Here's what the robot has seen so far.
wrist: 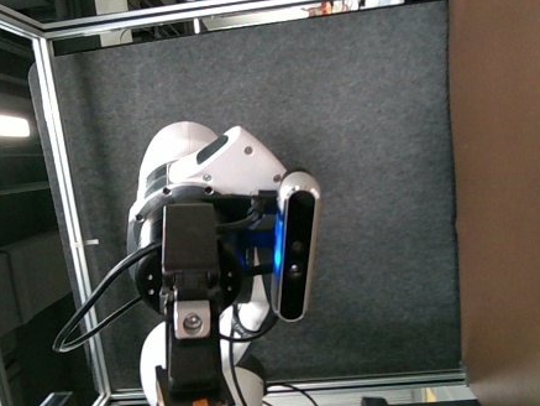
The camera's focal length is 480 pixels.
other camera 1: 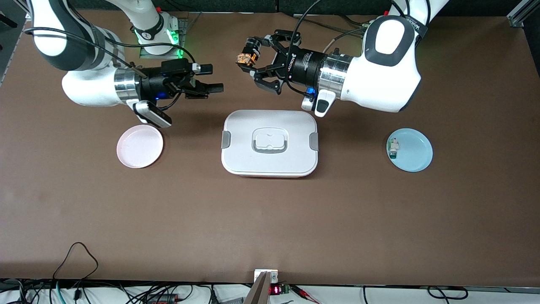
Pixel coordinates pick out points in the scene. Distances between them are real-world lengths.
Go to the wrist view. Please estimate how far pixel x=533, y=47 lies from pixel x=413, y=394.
About 105 centimetres.

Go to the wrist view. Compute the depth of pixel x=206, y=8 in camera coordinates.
Its depth is about 138 centimetres.

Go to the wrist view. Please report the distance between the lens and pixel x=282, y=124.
The camera is 151 centimetres from pixel x=282, y=124.

